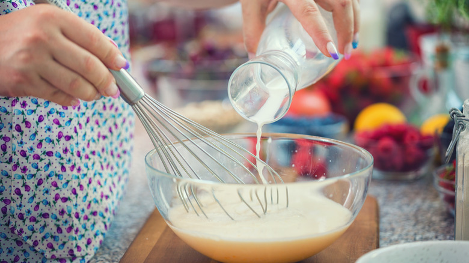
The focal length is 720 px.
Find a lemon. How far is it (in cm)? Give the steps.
Location: (378, 116)
Endpoints: (355, 121), (401, 111)
Size in pixels = sqrt((401 - 355)^2 + (121 - 111)^2) = 47 px
Real size: about 6.6 cm
Depth = focal length * real size / size in pixels = 720 * 6.6 / 47 = 101.1 cm
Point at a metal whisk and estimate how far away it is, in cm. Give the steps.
Location: (198, 152)
Endpoints: (110, 70), (287, 205)
Size in pixels = sqrt((287 - 110)^2 + (205 - 70)^2) = 223 px
Real size: about 20.9 cm
Depth = focal length * real size / size in pixels = 720 * 20.9 / 223 = 67.5 cm
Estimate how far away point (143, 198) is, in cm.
83.8
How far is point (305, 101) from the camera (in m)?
1.05
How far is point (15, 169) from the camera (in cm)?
65.4
